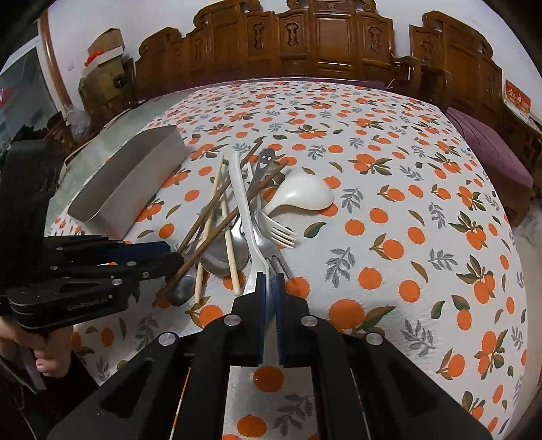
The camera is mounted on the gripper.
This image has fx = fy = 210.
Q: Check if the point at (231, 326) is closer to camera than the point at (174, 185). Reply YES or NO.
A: YES
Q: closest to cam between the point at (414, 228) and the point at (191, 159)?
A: The point at (414, 228)
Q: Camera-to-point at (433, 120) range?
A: Around 332 millimetres
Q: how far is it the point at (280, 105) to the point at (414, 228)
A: Around 371 millimetres
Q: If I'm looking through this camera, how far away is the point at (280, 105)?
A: Around 399 millimetres
